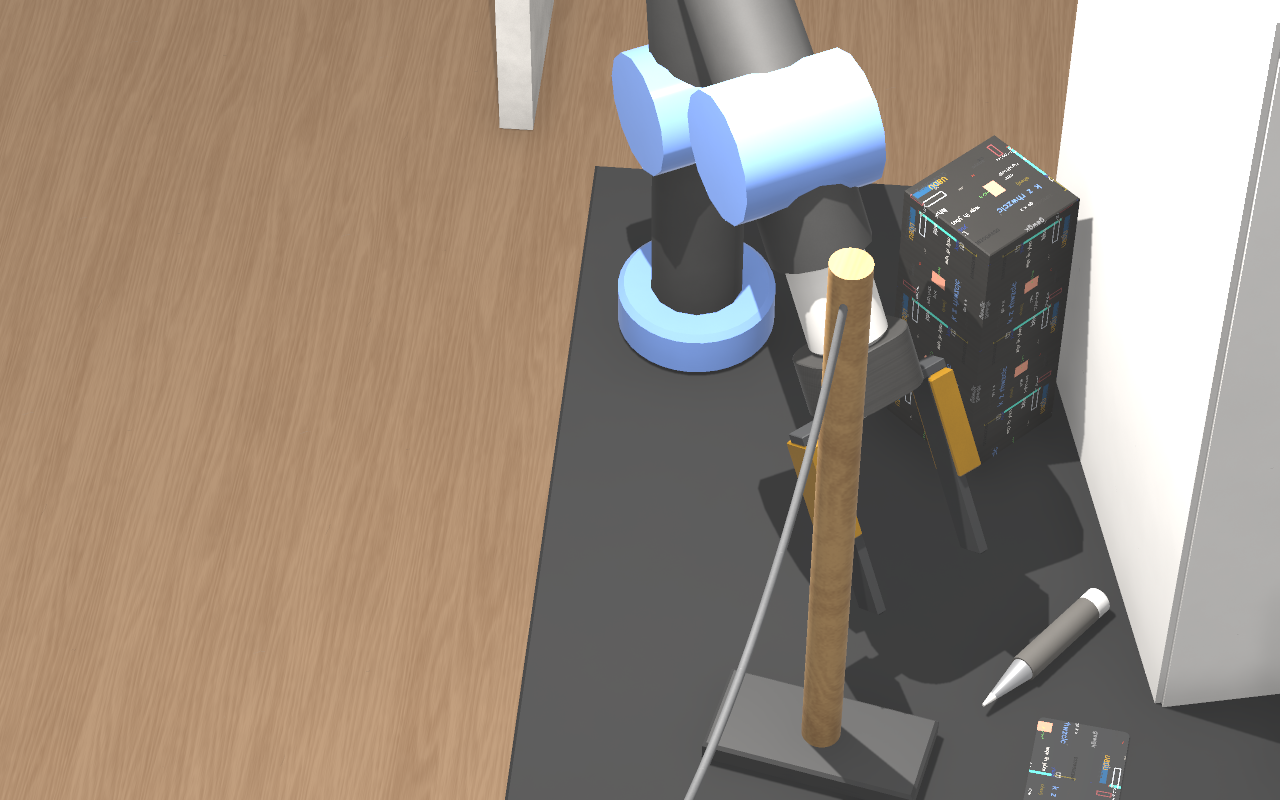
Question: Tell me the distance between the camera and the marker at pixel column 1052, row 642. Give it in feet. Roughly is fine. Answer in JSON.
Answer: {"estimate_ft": 7}

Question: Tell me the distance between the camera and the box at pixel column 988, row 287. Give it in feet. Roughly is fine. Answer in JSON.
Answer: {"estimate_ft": 7}

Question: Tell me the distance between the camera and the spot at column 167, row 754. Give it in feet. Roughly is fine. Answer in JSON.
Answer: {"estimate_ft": 9}

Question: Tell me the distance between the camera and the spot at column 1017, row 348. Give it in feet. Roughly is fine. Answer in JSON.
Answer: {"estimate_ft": 7}

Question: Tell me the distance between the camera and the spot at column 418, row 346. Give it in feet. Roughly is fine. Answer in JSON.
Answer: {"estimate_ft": 10}

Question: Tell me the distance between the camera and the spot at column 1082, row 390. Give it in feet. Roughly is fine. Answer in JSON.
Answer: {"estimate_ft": 7}

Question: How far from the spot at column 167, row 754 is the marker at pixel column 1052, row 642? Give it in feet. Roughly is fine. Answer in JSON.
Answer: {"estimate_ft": 3}

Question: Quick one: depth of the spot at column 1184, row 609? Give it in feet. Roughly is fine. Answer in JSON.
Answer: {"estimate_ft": 7}

